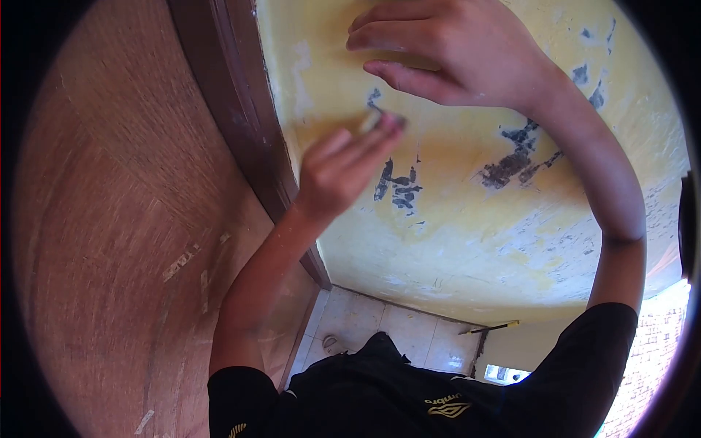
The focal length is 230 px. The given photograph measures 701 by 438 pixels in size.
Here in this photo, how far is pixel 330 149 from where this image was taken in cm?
22.7

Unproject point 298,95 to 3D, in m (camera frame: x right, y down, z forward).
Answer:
(-0.068, -0.160, 0.233)

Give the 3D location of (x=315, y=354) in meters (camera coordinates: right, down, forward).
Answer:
(-0.252, 0.819, 1.270)

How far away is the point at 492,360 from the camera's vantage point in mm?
1079

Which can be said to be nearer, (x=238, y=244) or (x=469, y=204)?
(x=469, y=204)

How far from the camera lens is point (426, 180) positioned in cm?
30.6

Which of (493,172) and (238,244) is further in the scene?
(238,244)

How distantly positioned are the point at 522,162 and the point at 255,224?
1.508 ft

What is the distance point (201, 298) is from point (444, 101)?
41.6 centimetres

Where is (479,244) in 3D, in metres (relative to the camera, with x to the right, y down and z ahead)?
(0.253, 0.034, 0.403)

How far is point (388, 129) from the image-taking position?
0.230m

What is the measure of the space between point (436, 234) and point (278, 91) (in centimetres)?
37.7

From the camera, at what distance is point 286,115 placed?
26.7cm

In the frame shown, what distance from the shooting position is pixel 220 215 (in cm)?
31.2

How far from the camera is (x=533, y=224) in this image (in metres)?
0.283

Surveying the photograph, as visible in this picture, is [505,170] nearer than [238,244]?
Yes

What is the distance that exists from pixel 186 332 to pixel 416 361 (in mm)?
1436

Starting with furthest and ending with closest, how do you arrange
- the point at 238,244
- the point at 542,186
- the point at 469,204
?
1. the point at 238,244
2. the point at 469,204
3. the point at 542,186

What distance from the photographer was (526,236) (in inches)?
12.54

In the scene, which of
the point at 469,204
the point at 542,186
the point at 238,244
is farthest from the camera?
the point at 238,244

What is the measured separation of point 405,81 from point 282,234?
0.763 ft

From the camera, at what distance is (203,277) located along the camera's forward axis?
29.7cm

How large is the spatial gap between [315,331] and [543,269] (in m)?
1.306
